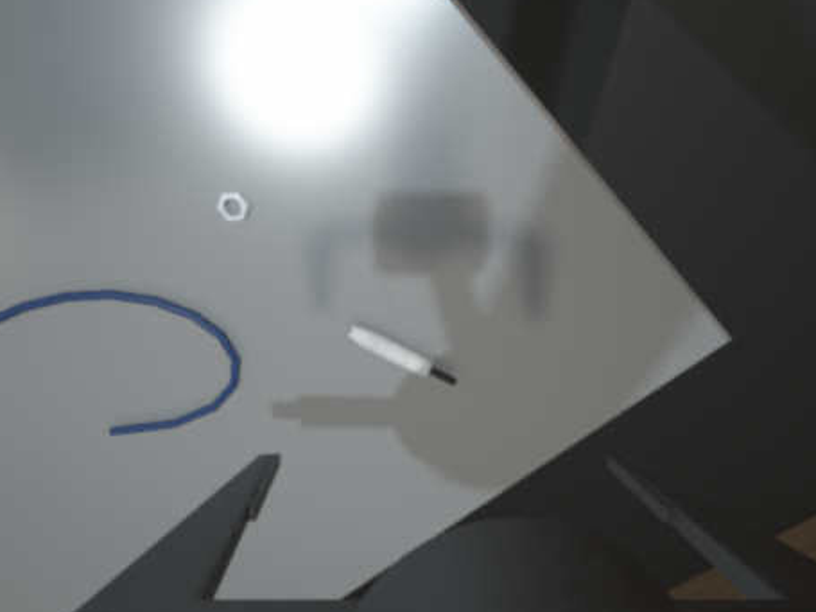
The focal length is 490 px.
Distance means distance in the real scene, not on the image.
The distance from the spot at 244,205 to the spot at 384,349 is 8cm.
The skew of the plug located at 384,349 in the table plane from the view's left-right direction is 31 degrees.
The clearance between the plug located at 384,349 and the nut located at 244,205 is 6cm.
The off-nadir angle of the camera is 25 degrees.
